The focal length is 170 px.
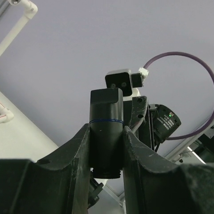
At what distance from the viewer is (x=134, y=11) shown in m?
0.73

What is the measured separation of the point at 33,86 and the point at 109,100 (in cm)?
79.0

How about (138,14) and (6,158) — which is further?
(138,14)

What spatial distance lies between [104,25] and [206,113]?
59.4 centimetres

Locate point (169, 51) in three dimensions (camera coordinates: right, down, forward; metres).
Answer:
(0.269, -0.238, 0.747)

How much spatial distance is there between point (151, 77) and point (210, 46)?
27.2 centimetres

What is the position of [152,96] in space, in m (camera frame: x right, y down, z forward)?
(0.205, -0.045, 0.786)

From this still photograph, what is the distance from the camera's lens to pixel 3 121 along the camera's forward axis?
2.109 ft

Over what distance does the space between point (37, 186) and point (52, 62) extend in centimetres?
82.9

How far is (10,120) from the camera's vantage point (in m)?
0.67

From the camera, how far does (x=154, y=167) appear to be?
0.129 ft

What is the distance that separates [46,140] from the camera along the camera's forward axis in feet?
2.55

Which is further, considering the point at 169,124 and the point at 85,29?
the point at 85,29

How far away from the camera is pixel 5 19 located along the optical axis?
790 millimetres

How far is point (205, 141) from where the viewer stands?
0.90 meters

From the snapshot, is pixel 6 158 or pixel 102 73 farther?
pixel 102 73

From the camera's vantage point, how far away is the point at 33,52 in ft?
2.64
